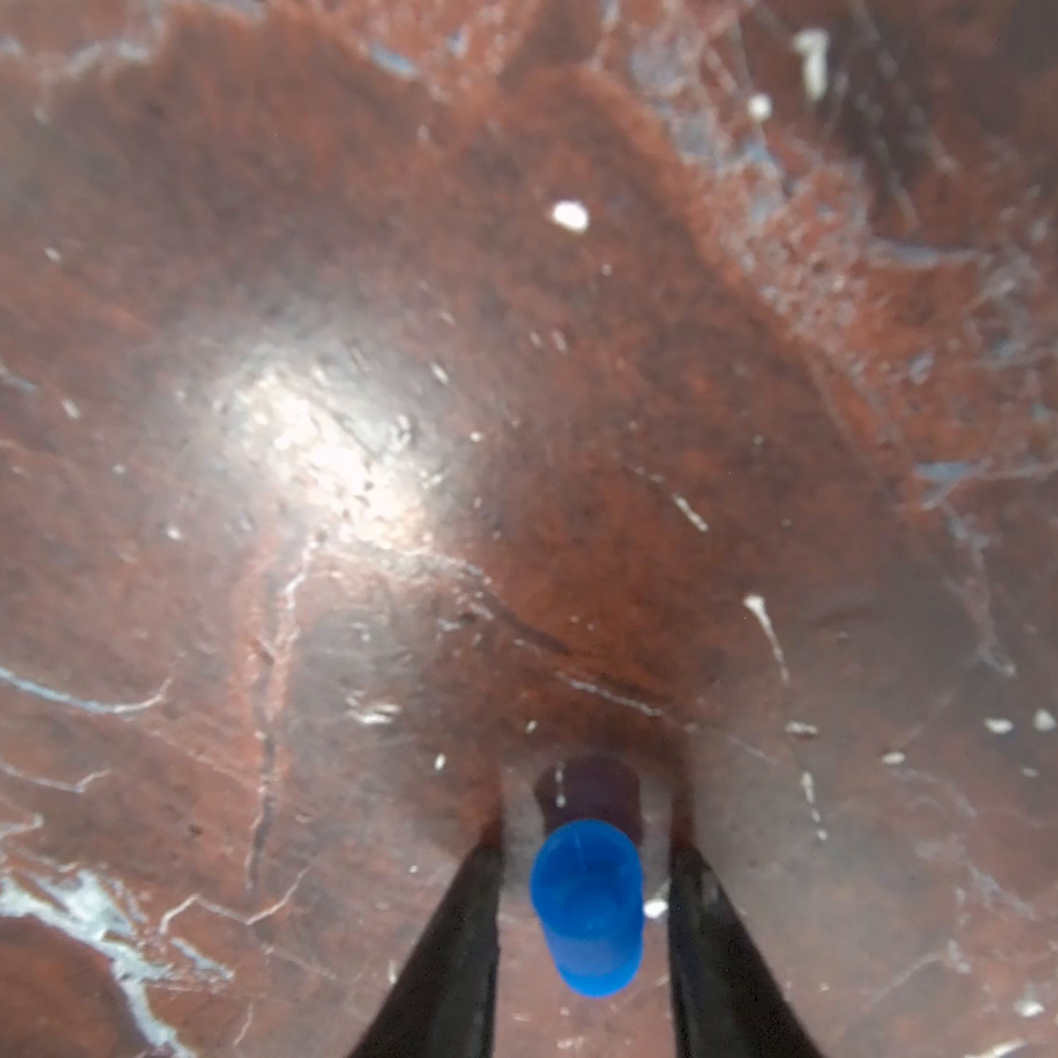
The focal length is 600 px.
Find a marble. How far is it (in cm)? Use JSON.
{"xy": [890, 475], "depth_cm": 7.0}
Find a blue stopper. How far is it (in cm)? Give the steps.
Location: (590, 879)
Edge pixels: (585, 819), (589, 996)
Size in pixels = √((589 - 585)² + (996 - 819)²) = 177 px
True size ≈ 2.5 cm
Distance = focal length × true size / size in pixels = 600 × 2.5 / 177 = 8.5 cm
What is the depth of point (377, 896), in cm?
10.1
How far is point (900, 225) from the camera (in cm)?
6.0
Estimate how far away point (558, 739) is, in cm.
8.7
